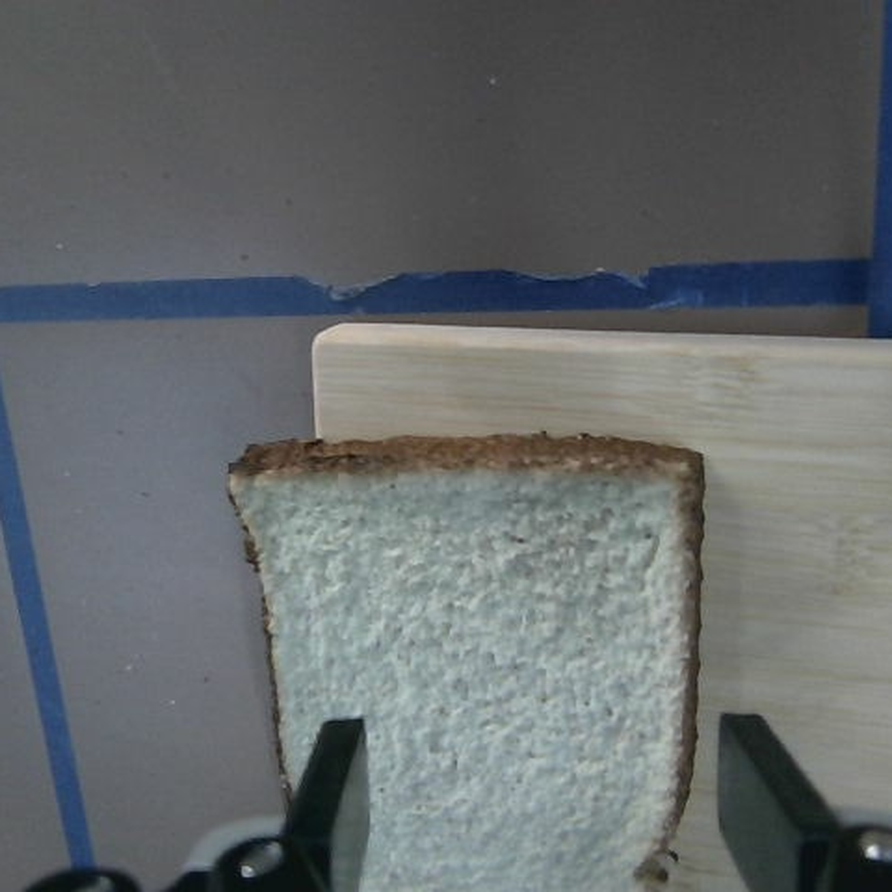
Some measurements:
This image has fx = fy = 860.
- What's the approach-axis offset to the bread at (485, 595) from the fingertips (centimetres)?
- Roughly 3.2 centimetres ahead of the tips.
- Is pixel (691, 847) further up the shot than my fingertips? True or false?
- False.
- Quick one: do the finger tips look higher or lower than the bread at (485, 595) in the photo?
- The finger tips are lower in the photo.
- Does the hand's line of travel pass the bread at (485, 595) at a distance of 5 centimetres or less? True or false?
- True
